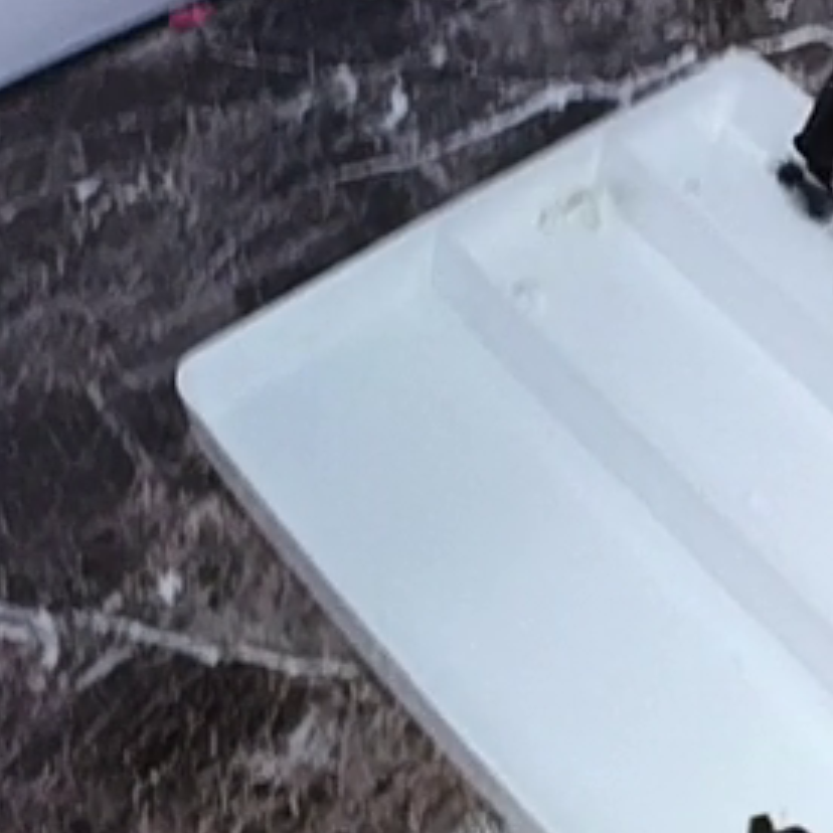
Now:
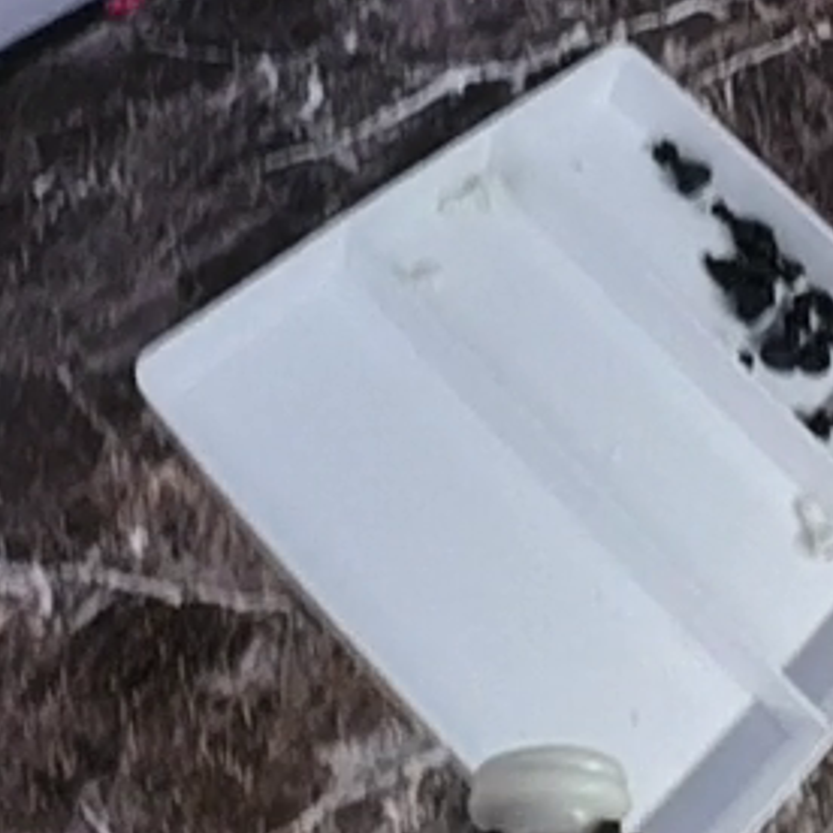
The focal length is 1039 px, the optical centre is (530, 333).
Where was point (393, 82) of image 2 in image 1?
[487, 97]
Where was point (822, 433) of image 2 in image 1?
out of view
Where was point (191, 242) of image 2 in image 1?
[253, 253]
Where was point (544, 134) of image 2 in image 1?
[657, 149]
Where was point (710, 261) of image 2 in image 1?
out of view
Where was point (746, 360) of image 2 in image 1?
out of view
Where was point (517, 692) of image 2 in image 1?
[638, 784]
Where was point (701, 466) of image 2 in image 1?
out of view
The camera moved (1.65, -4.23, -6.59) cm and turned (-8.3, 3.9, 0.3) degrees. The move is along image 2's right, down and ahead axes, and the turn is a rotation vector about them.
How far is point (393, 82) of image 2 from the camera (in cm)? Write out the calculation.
Same point in image 1: (487, 97)
Lens distortion: small
Corrected for the turn = (487, 97) rotated by (8.3, -3.9, -0.3) degrees = (410, -69)
Shift in y = -69 - 82 = -151 px
Pixels from centre = -69 - 333 = -402 px
Depth = (focal length * move down - pixels from centre * move ahead) / shift = (1039 * (-4.23) - (-402) * (-6.59)) / (-151) = (-4394.97 - 2649.18) / (-151) = -7044.15 / (-151) = 46.6 cm
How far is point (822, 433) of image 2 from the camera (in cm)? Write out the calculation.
Same point in image 1: out of view, so can't triangulate
Depth ~ 41.6 cm
